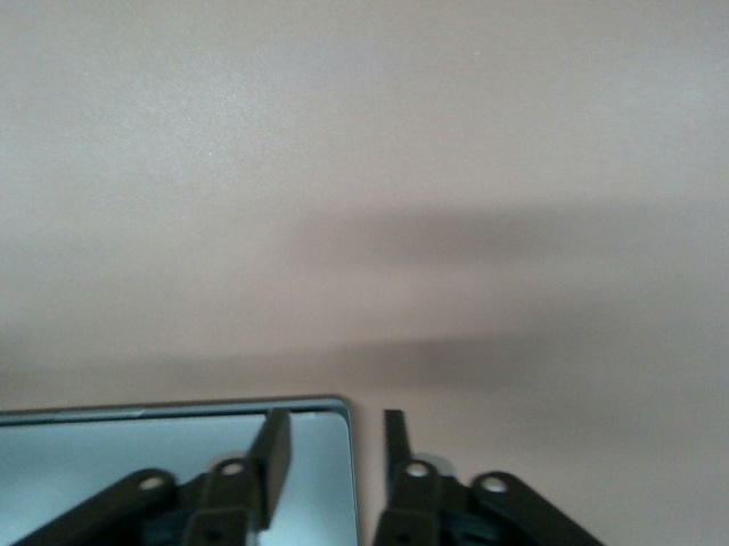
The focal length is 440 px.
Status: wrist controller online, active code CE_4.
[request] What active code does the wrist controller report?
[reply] The wrist controller reports active code CE_4.
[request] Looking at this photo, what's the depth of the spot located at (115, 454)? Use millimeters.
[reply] About 274 mm.
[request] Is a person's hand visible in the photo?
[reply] No, there is no person's hand in view.
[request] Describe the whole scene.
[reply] A plain, greyish-beige surface with soft shadows fills most of the view. A flat, silvery-blue object with a dark edge and a rounded corner is partly visible at the lower left. Two black gripper fingers reach in from the bottom, one of them in front of that object.
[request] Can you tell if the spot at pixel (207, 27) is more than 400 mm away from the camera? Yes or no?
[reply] No.
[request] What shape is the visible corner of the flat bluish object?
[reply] Smoothly rounded
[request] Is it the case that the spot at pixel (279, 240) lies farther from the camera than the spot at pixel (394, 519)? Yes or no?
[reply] Yes.
